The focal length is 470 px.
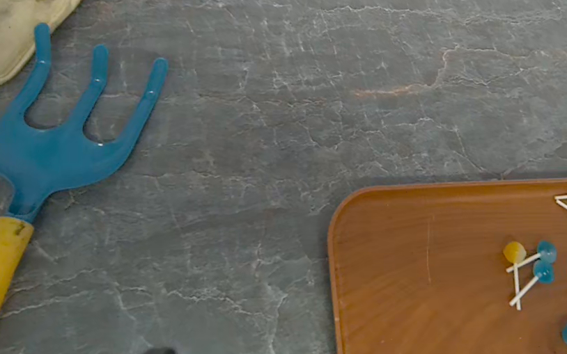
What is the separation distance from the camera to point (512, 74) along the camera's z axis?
39.5cm

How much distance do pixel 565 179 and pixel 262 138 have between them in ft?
0.79

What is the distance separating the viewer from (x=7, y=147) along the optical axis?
31.0 centimetres

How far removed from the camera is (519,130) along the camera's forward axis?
37.1cm

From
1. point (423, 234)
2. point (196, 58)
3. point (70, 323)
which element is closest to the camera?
point (70, 323)

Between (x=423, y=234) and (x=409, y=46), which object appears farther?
(x=409, y=46)

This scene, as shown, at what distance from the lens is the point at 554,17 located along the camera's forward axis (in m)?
0.44

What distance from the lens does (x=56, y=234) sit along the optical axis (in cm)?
30.1

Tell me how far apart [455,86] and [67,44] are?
0.29 m

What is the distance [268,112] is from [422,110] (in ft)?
0.40

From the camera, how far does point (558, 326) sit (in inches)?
11.93

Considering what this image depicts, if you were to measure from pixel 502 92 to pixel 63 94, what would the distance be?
0.33 metres

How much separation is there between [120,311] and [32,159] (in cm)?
9.6

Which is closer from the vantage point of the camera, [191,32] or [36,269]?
[36,269]

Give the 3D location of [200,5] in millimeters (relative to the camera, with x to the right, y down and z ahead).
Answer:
(-60, -126, 377)

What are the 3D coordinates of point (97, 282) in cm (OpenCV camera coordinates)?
(-9.2, 4.9, 29.2)

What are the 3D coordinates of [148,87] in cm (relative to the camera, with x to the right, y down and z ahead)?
(-8.3, -5.8, 33.7)

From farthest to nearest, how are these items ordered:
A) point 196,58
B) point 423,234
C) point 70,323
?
point 196,58, point 423,234, point 70,323

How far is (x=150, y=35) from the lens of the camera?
1.184 ft

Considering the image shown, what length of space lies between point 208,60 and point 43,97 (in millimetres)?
100

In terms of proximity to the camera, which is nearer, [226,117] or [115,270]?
[115,270]

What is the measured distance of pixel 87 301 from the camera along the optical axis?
28.8 centimetres

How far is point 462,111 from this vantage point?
14.58 inches
